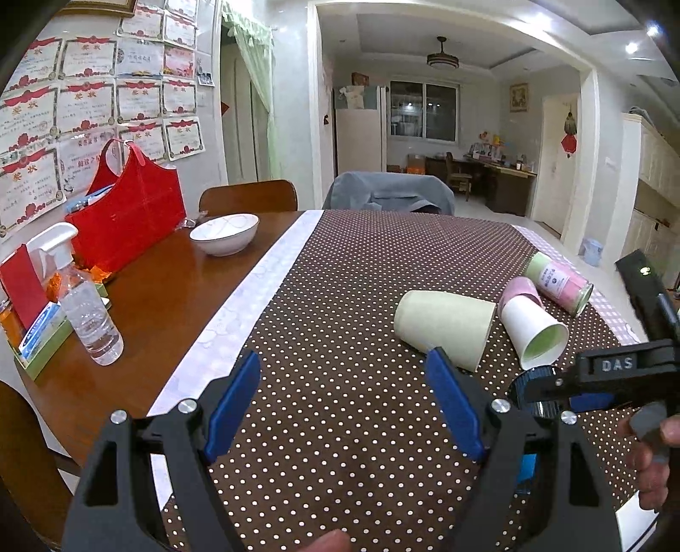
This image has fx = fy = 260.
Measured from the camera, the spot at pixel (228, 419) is 7.5 cm away.
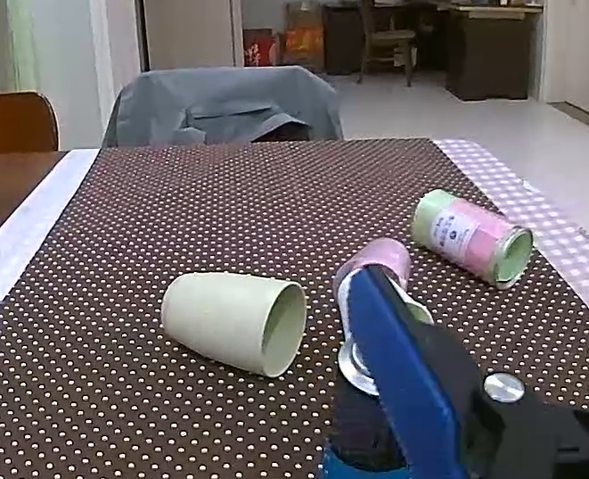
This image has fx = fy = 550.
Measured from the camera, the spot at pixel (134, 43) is 329.4 cm away.
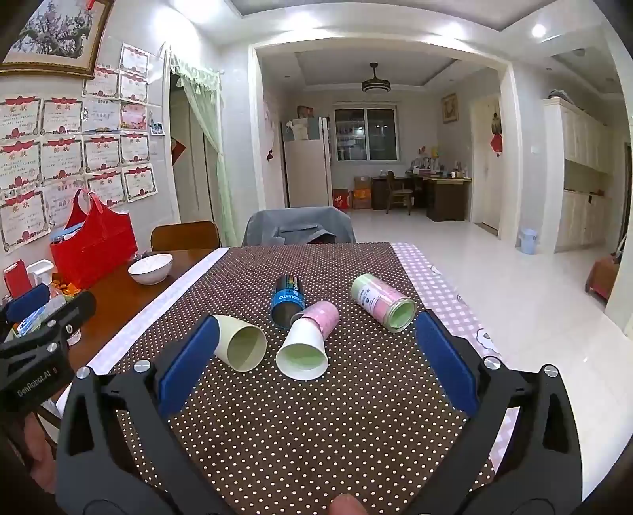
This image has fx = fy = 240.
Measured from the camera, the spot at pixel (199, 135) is 211.2 cm away.
